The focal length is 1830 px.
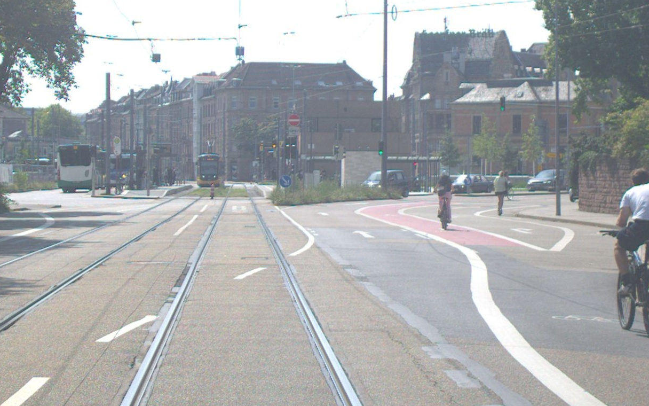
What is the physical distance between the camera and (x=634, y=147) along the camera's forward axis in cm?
6861

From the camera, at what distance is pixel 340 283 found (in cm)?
2475

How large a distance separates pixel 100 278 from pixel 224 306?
517 centimetres

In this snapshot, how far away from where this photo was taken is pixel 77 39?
72805 millimetres

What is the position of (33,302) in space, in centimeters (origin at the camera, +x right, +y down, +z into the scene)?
(-332, 112, 2077)

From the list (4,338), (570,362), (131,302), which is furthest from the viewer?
(131,302)

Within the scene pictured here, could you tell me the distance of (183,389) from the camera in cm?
1281

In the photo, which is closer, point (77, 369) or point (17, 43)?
point (77, 369)

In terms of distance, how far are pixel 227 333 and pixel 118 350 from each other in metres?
1.85

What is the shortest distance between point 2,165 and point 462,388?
62025 millimetres

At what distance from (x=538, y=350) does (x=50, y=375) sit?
15.1 feet

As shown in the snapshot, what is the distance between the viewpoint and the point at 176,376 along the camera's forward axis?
13.5 metres

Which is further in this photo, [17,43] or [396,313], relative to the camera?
[17,43]

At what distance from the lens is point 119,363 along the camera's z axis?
14.5 m

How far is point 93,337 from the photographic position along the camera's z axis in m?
16.5

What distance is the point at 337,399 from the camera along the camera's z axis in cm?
1245

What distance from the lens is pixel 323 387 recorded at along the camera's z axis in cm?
1297

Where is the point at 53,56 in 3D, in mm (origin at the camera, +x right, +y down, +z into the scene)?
(-11130, -5970, 74822)

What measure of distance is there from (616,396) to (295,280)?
12656mm

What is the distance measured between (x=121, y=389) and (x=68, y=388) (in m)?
0.38

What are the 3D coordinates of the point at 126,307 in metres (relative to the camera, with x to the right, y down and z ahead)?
(-2.17, 1.14, 19.98)

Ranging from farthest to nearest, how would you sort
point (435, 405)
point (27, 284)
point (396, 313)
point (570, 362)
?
point (27, 284) > point (396, 313) > point (570, 362) > point (435, 405)

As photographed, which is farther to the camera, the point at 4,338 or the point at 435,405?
the point at 4,338
